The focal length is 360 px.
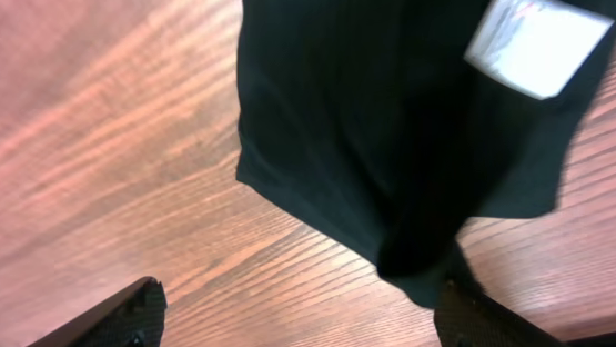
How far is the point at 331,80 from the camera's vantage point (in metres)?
0.202

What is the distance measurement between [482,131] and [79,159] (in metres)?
0.266

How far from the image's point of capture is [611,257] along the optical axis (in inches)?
9.89

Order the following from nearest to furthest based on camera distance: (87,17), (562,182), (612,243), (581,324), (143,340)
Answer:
(143,340), (87,17), (562,182), (612,243), (581,324)

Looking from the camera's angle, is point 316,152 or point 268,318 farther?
point 268,318

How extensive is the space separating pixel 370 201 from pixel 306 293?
4.52 inches

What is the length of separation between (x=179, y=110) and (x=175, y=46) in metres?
0.040

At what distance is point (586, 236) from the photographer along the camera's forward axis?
0.244 meters

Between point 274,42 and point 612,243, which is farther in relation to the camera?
point 612,243

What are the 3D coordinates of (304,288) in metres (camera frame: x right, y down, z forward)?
(-0.003, 0.095, 0.301)

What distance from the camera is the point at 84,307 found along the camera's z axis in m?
0.350

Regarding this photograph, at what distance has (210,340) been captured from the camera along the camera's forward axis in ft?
1.167

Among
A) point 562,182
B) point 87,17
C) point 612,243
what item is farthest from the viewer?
point 612,243

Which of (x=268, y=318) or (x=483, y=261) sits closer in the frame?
(x=483, y=261)

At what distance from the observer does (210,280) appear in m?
0.308

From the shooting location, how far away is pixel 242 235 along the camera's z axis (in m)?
0.275

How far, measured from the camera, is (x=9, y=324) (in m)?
0.381

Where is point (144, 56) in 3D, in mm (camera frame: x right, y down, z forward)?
(-96, -69, 206)

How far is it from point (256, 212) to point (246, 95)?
0.090m

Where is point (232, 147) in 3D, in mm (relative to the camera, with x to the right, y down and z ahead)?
(-49, -17, 234)

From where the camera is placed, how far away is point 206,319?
1.111 ft

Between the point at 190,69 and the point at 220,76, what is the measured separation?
0.018 meters

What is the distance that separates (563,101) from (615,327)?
210mm
